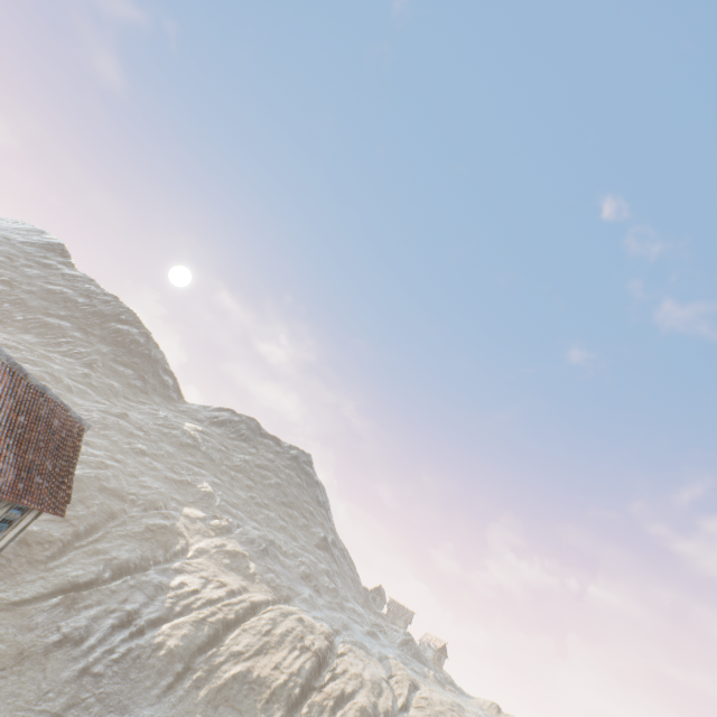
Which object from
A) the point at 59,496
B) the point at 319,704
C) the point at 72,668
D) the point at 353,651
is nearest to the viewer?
the point at 59,496

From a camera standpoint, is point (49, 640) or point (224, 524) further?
point (224, 524)

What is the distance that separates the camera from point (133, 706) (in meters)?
24.6

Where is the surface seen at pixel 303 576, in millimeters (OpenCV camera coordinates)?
(-9562, 37570, 61812)

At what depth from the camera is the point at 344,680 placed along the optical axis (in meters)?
35.7

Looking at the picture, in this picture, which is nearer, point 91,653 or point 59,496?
point 59,496

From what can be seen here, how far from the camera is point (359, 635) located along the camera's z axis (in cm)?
5312

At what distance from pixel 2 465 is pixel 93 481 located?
4092 cm

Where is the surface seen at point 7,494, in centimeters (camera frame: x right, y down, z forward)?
(-1085, 420, 1107)

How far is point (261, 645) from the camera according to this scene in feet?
116

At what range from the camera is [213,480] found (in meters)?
74.4

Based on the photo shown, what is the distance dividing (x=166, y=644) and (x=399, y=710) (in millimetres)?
25192

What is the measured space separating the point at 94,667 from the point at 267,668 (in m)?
14.4

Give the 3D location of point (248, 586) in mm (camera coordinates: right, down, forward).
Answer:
(-14150, 29233, 45969)

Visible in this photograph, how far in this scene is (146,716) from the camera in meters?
24.4

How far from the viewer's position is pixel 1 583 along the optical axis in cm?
2673

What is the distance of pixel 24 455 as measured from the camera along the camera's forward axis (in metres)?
12.0

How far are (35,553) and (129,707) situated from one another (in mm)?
15130

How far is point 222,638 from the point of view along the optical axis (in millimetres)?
34938

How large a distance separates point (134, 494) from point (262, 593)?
21585 millimetres

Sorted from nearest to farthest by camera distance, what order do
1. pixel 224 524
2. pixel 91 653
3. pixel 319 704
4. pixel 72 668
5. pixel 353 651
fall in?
pixel 72 668
pixel 91 653
pixel 319 704
pixel 353 651
pixel 224 524

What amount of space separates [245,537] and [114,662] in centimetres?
3303

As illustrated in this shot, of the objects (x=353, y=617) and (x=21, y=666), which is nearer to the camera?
(x=21, y=666)
